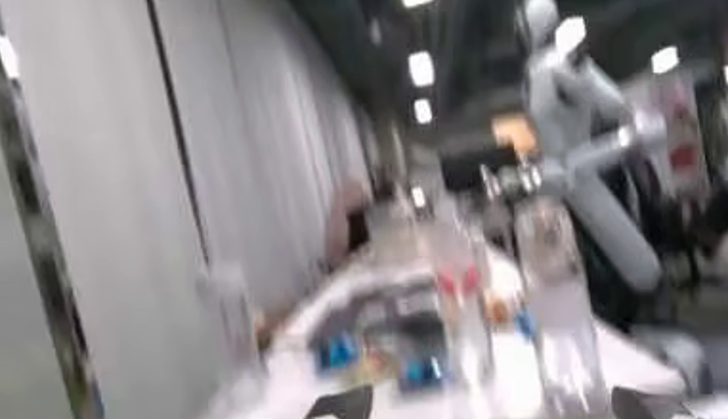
* **farthest of the surface at (52, 261) and the surface at (172, 410):** surface at (172, 410)
* **the surface at (146, 381) depth from viewpoint (cm):** 228
* **estimated depth of the surface at (71, 94) (cm):** 227
